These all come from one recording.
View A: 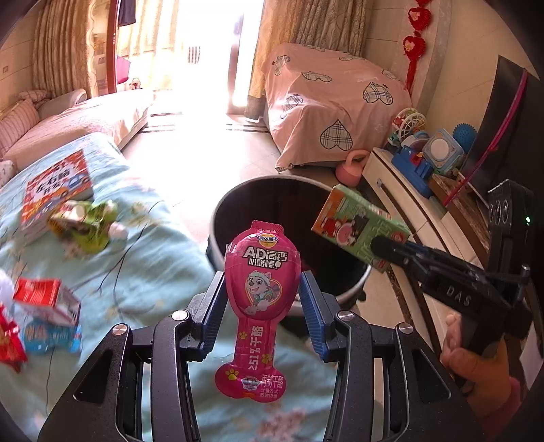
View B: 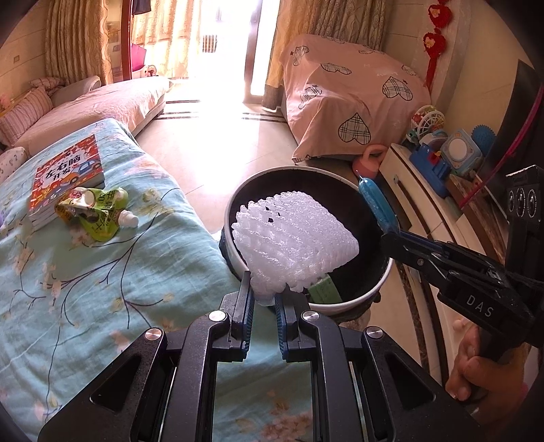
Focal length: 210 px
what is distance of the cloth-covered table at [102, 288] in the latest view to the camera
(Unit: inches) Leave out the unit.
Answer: 6.6
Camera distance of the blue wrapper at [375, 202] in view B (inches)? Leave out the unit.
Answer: 5.5
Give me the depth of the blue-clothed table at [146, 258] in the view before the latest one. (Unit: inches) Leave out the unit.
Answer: 8.1
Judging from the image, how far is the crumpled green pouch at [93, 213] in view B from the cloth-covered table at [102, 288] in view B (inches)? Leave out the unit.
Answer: 3.9
